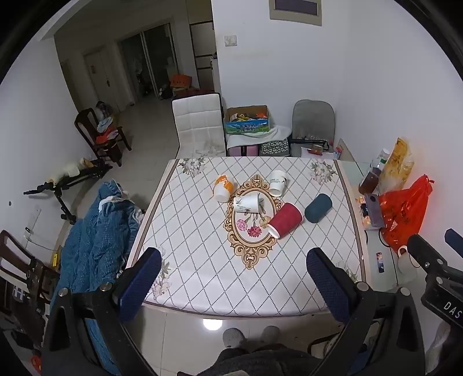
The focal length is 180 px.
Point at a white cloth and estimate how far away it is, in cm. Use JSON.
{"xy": [278, 132], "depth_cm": 128.6}
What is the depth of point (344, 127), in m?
1.10
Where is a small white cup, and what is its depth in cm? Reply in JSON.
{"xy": [277, 182], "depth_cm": 65.7}
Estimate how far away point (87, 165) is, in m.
1.64
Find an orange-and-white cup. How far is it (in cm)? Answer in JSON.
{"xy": [224, 186], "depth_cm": 65.0}
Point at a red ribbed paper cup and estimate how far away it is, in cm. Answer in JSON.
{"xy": [288, 217], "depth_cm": 54.2}
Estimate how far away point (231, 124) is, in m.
1.25
